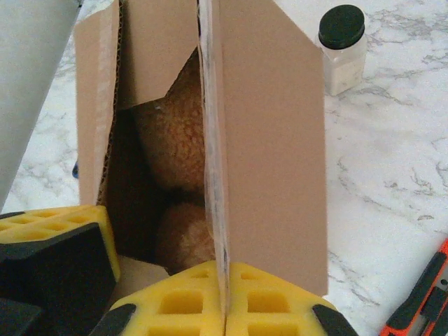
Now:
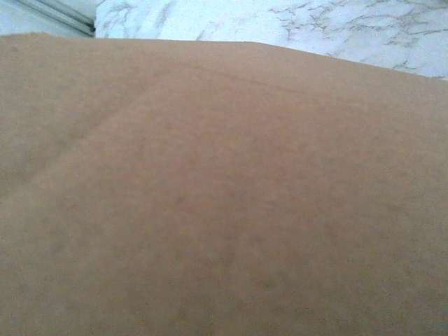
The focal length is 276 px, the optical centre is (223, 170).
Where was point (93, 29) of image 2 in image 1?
out of view
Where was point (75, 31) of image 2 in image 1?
out of view
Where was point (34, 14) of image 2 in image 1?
out of view
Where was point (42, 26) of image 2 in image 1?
out of view
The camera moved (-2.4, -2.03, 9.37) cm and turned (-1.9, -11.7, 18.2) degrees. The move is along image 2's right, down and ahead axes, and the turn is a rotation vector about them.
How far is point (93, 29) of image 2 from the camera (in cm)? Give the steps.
Same point in image 1: out of view, so can't triangulate
Depth by eye ~ 63.3 cm
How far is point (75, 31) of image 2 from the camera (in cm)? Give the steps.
Same point in image 1: out of view, so can't triangulate
Depth by eye ~ 61.0 cm
